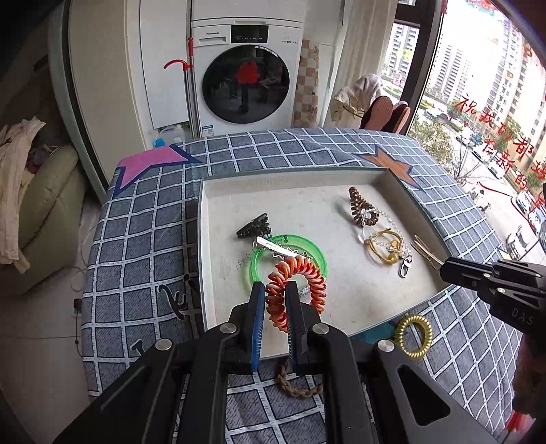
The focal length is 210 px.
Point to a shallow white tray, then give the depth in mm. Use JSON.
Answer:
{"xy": [307, 179], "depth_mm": 286}

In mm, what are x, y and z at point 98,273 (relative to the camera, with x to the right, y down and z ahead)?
(-216, 49, 187)

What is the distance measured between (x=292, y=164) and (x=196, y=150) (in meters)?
0.177

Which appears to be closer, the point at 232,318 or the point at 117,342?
the point at 232,318

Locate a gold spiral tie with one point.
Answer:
(413, 336)

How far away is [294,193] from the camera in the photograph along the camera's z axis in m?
0.284

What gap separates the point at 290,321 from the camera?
86 millimetres

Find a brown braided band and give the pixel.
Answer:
(297,386)

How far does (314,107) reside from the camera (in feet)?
4.052

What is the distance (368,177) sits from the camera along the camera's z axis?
12.13 inches

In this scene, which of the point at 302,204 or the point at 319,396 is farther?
the point at 302,204

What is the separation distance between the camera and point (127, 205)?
0.259 metres

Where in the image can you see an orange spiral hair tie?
(297, 290)

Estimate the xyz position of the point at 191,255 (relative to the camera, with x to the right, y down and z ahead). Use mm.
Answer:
(-91, 24, 216)

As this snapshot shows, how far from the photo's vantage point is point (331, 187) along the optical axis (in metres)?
0.301

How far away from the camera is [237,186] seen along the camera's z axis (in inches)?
10.54

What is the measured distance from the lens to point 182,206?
0.261 m

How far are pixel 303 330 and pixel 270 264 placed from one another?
5.40 inches

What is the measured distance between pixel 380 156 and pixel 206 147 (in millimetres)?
357

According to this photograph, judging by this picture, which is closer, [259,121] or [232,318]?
[232,318]

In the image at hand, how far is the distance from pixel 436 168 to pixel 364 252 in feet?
1.356
